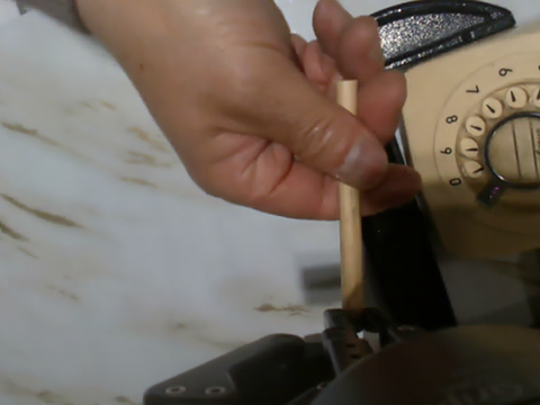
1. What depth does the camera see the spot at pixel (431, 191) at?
13.6 in
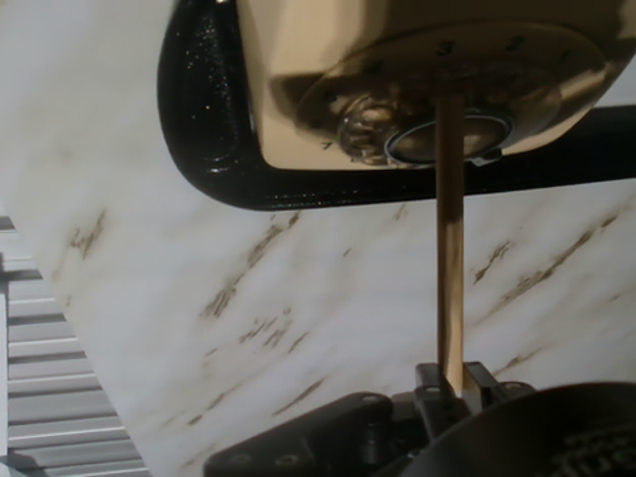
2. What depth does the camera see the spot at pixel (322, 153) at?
9.4 in
